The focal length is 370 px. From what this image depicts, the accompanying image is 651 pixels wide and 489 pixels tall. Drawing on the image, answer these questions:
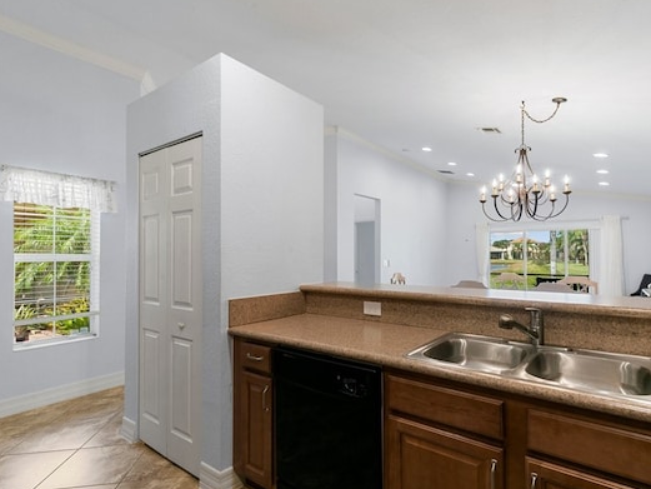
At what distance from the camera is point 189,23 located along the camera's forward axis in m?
2.77

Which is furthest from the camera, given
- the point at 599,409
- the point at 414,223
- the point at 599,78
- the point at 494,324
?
the point at 414,223

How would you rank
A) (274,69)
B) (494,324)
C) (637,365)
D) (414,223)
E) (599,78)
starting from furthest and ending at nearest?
1. (414,223)
2. (274,69)
3. (599,78)
4. (494,324)
5. (637,365)

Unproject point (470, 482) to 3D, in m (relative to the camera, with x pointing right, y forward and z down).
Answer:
(0.51, 1.25, 0.83)

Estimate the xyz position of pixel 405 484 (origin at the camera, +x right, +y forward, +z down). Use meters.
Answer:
(0.31, 1.41, 0.93)

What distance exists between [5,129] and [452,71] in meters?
3.66

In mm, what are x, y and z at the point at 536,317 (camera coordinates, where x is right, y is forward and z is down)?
(942, 1577, 323)

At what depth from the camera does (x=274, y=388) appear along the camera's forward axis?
1.87 metres

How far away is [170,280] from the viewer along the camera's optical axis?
7.70 feet

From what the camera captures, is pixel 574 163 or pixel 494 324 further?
pixel 574 163

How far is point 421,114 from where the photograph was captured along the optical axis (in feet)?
13.2

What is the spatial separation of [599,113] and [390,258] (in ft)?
12.1

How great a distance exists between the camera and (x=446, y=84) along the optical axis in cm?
312

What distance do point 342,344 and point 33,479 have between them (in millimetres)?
2041

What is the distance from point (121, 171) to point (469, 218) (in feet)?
22.8

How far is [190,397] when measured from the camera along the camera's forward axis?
2.20 metres

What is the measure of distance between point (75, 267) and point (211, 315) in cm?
251

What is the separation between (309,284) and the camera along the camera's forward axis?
8.52 ft

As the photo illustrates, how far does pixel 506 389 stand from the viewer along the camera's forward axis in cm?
118

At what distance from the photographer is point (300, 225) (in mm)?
2549

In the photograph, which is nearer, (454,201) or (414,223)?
(414,223)

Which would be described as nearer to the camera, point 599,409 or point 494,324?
point 599,409

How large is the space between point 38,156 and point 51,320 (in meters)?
1.48
